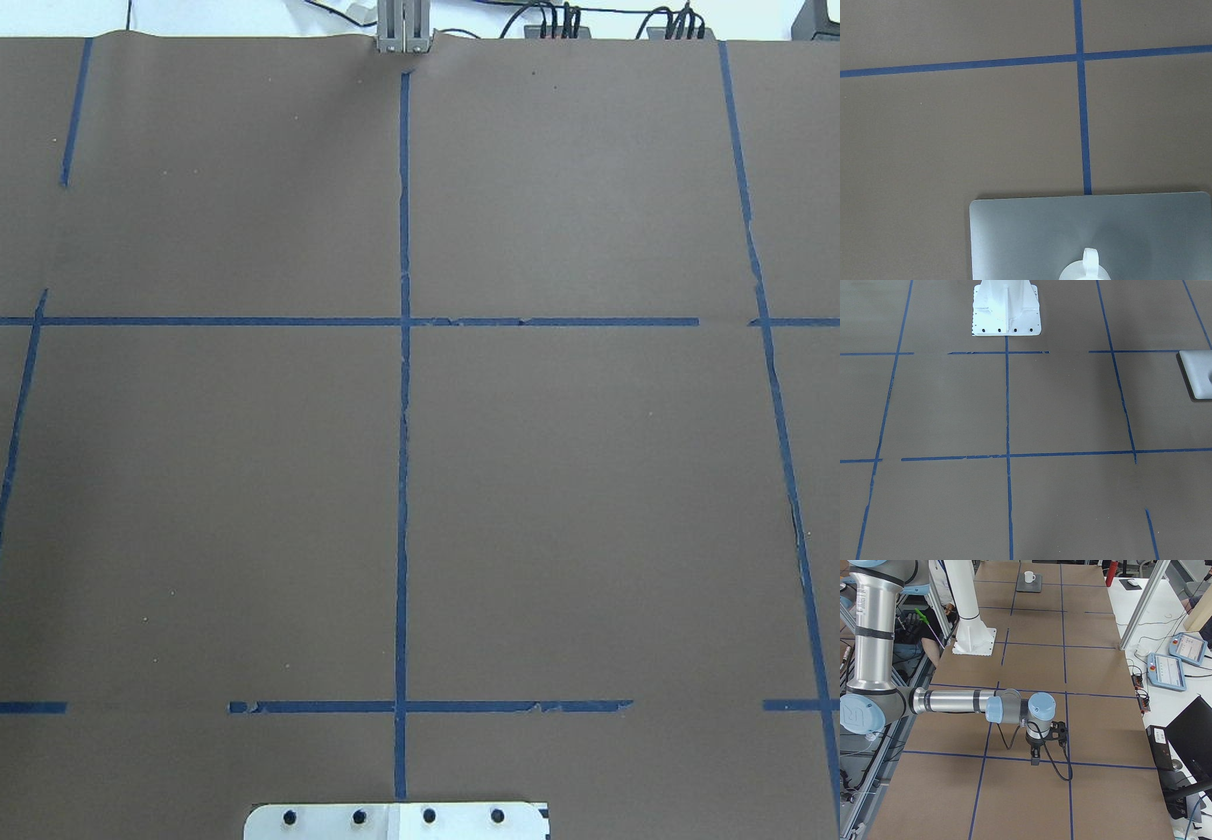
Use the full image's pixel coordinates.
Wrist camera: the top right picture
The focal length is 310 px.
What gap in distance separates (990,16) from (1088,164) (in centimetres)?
24.0

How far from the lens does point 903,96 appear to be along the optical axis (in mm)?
433

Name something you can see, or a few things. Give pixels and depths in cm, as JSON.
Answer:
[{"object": "laptop", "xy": [1013, 242], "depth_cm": 40.4}]

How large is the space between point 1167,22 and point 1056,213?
285 millimetres

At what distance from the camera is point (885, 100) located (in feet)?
1.427

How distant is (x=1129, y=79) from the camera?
40.4 cm

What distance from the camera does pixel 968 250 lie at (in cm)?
41.9

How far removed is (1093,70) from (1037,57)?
75mm

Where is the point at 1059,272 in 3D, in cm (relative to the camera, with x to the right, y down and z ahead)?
(4.3, 16.8, 39.7)

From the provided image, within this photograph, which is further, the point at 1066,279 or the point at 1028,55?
the point at 1028,55

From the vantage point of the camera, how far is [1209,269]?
378 mm

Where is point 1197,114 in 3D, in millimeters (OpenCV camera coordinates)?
(219, -33, 395)

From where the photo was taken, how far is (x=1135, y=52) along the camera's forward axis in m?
0.404

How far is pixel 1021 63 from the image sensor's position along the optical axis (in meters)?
0.418

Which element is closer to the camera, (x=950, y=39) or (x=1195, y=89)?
(x=1195, y=89)

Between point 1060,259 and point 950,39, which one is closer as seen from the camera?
point 1060,259

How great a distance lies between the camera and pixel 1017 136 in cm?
41.6

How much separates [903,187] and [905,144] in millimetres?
59
